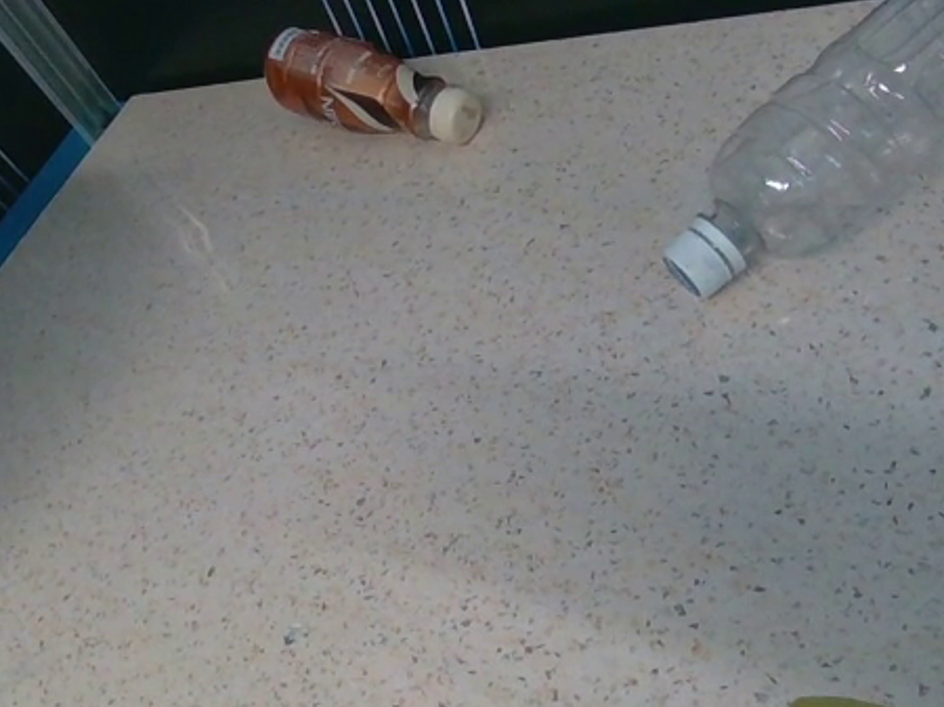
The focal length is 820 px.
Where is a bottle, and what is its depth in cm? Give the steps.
Location: (827, 154)
Endpoints: (809, 69), (907, 181)
Apparent span = √((907 − 809)² + (181 − 69)²) = 149 px
Actual span ≈ 6.1 cm
Depth = focal length × actual span / apparent span = 820 × 6.1 / 149 = 33.6 cm
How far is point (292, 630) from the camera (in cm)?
37.4
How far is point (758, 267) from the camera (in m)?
0.371
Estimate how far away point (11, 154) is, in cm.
77.8
